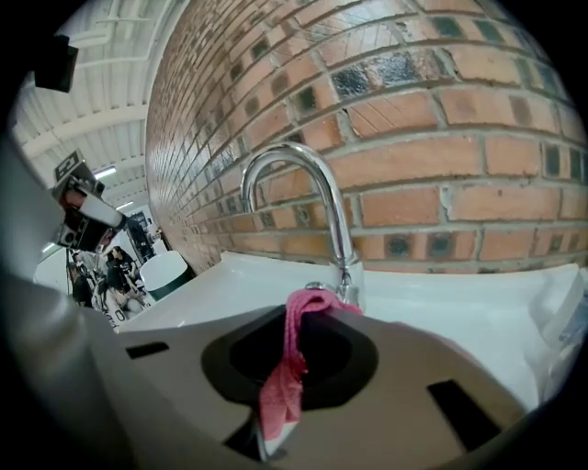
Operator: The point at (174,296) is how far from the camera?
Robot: 0.354 meters
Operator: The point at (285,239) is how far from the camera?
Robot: 0.318 meters
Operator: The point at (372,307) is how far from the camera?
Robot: 0.202 meters
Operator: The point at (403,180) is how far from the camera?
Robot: 0.148 meters
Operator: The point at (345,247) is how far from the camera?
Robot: 0.158 meters
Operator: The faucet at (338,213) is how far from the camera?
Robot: 0.144 meters
